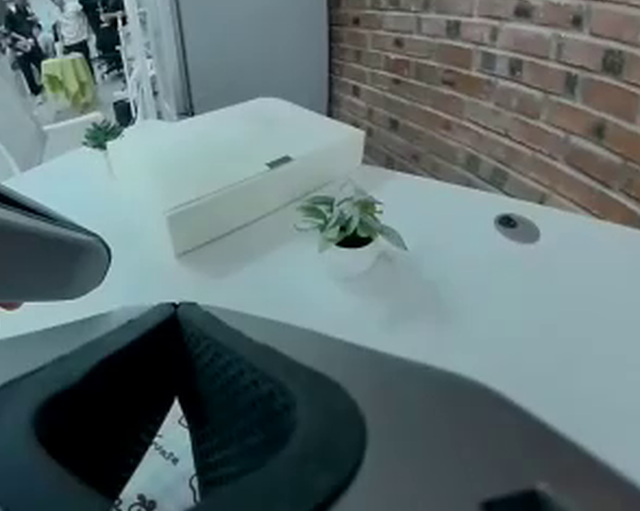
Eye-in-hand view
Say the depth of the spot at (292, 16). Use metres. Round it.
about 0.86 metres
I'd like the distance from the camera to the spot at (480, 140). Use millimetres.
about 784 millimetres
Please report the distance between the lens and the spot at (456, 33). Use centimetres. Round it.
about 69 centimetres
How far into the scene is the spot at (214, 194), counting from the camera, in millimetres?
about 332 millimetres
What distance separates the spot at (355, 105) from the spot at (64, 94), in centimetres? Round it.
about 345 centimetres
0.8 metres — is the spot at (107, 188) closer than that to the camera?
yes
